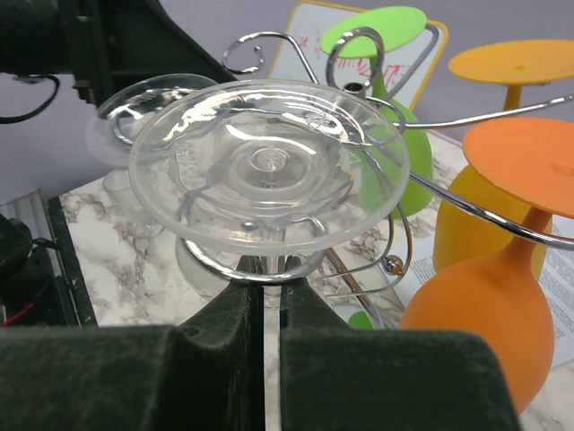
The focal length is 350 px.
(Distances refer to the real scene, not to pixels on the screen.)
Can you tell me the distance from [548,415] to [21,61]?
534mm

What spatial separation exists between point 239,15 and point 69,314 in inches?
27.23

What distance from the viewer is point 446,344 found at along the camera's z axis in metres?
0.032

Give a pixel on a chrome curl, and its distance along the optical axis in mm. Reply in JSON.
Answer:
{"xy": [260, 279], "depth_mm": 111}

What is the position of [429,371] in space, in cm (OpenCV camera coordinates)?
(1.2, 1.3, 3.1)

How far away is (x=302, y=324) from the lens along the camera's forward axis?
77 mm

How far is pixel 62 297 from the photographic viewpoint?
530mm

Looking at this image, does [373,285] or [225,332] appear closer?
[225,332]

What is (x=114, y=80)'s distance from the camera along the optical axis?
0.188m

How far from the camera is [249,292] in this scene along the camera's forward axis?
0.101 metres

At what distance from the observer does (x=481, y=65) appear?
20.6 centimetres

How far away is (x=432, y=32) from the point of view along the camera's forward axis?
0.512 metres

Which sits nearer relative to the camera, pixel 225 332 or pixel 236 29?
pixel 225 332

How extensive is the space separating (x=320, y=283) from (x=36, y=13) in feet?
1.332

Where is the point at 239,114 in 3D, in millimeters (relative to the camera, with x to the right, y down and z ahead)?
(-22, -45, 153)

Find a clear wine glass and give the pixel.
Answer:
(269, 162)

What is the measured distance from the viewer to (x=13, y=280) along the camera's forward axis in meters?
0.504

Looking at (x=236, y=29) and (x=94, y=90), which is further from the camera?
(x=236, y=29)

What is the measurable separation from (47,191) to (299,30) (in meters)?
0.628
